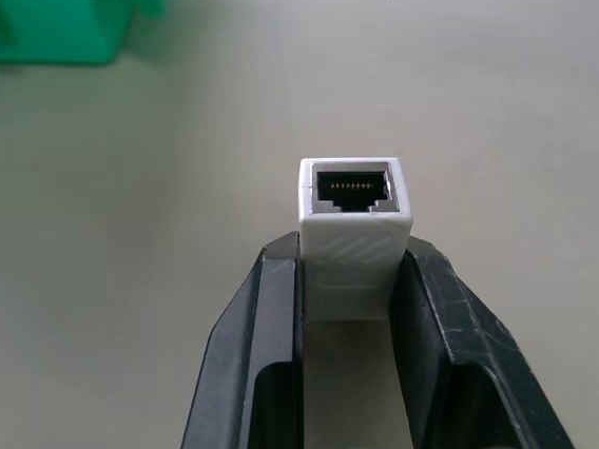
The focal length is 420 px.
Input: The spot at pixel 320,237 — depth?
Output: Estimated at 7.7 cm.
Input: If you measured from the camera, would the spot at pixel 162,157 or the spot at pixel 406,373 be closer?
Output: The spot at pixel 406,373 is in front.
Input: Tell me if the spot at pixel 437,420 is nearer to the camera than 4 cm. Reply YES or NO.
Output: NO.
